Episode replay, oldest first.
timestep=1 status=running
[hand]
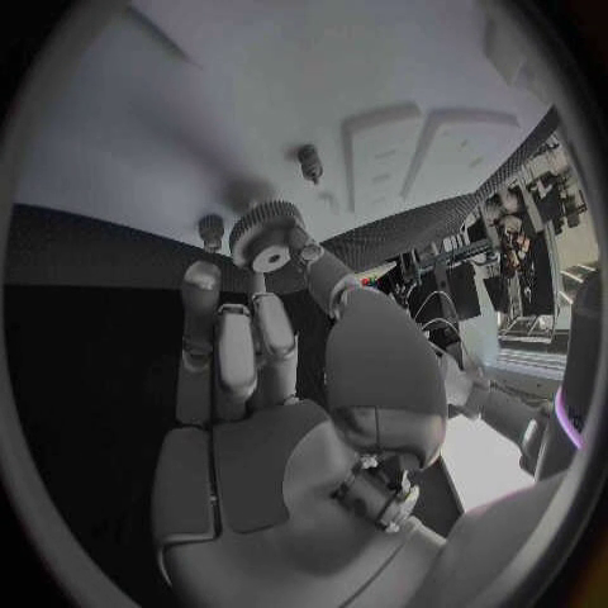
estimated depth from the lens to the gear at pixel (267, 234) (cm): 11.5
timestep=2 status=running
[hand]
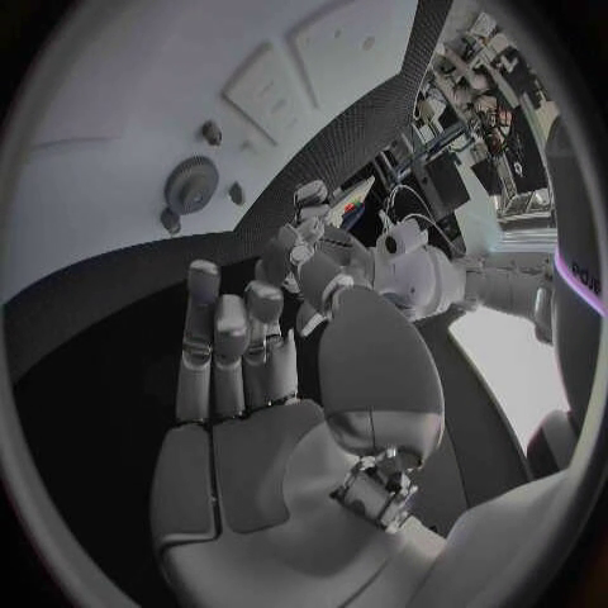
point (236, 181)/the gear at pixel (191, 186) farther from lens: point (236, 181)
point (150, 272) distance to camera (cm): 20.4
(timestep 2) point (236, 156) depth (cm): 16.1
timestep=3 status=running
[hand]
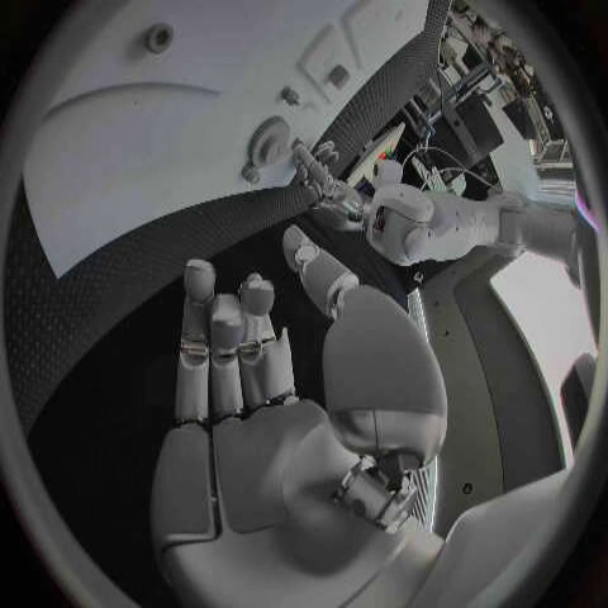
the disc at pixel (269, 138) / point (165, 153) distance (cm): 11.6
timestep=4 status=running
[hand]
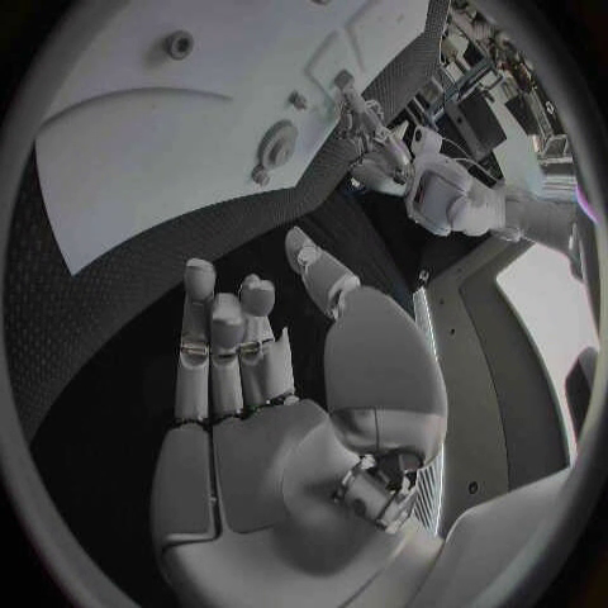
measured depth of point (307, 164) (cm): 30.8
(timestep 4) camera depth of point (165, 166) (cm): 9.5
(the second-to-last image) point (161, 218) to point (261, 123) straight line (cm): 13.8
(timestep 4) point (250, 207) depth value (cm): 27.9
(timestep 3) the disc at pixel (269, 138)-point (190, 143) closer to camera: point (190, 143)
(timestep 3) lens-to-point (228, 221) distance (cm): 26.9
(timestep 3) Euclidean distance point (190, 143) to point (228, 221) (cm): 16.8
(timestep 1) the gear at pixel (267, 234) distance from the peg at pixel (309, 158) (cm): 5.0
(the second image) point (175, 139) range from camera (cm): 9.2
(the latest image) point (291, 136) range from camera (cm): 17.6
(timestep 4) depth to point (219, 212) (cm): 21.5
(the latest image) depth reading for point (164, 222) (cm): 13.9
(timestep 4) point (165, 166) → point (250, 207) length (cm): 19.2
